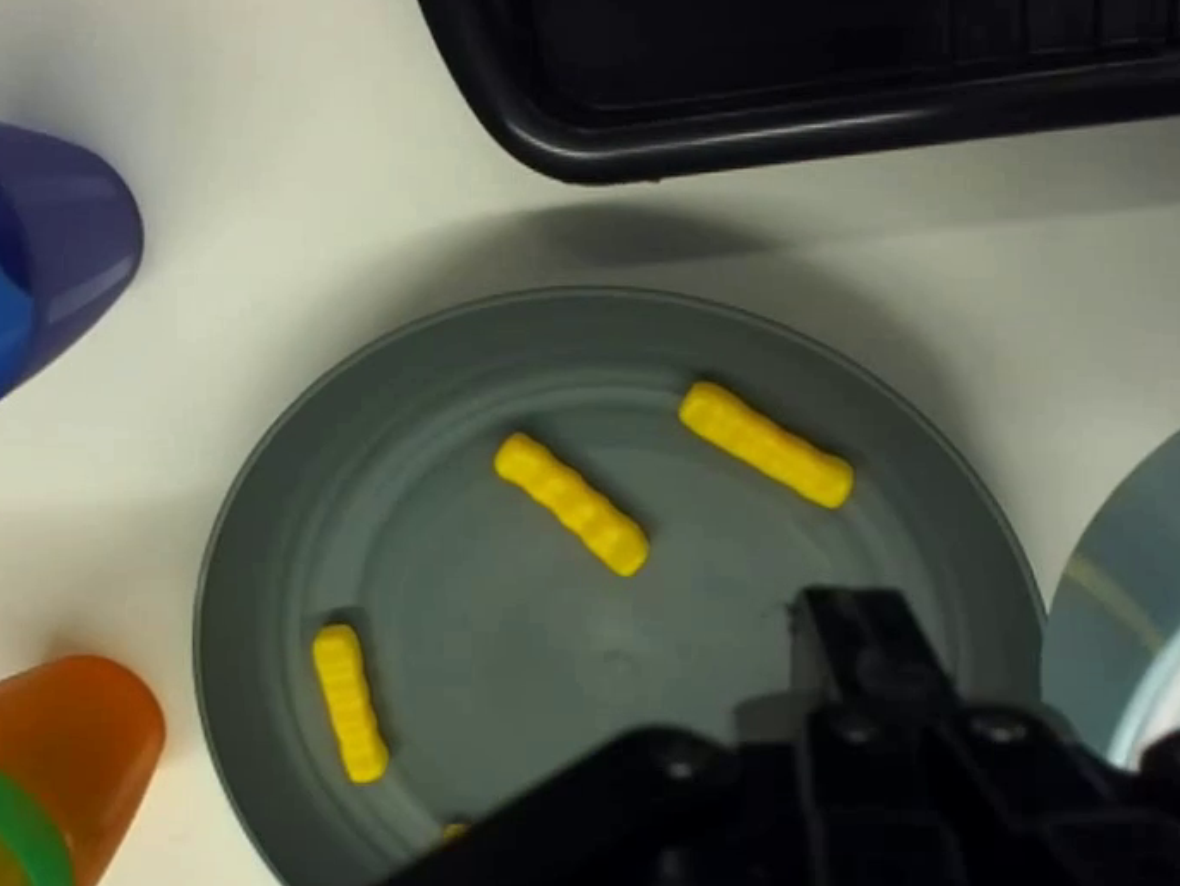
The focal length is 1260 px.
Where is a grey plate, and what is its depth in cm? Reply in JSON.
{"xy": [535, 651], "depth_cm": 39.8}
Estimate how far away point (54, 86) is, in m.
0.365
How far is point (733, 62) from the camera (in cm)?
33.3
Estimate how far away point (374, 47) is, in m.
0.347
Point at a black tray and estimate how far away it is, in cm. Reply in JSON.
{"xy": [682, 28], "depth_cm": 33.2}
